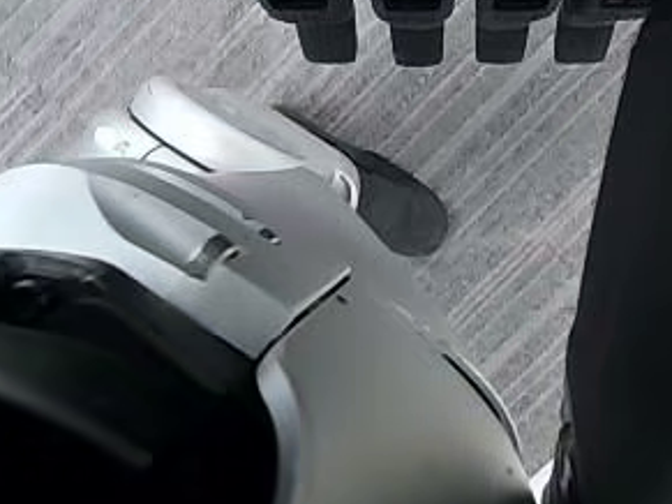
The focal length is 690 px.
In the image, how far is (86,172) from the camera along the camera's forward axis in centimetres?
19.3

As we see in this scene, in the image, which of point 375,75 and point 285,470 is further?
point 375,75

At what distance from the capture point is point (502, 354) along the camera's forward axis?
2.010 feet

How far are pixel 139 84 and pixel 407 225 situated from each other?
26.4 centimetres

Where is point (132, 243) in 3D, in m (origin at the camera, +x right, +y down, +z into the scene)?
(-0.047, -0.002, 0.174)

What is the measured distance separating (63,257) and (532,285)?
0.505m

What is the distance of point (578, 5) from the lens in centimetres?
11.1

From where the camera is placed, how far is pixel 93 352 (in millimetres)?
125

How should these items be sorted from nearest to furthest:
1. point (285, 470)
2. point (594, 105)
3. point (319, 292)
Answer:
point (285, 470), point (319, 292), point (594, 105)

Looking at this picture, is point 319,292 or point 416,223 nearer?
point 319,292

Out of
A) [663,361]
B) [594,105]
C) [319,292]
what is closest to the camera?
[663,361]

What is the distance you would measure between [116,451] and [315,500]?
1.39 inches

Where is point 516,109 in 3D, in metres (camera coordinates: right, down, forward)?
(0.156, -0.122, 0.568)

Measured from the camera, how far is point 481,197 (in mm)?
588

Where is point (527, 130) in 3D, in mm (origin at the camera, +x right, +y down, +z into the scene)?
(166, -104, 570)

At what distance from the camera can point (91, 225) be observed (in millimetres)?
177

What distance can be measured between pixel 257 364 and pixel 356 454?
0.033m

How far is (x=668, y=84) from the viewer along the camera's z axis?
0.165 feet

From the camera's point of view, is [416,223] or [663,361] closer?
[663,361]

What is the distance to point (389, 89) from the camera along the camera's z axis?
1.918ft

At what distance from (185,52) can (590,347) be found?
1.927 ft

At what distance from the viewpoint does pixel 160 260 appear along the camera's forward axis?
17.0 centimetres

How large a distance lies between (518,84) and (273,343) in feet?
1.615
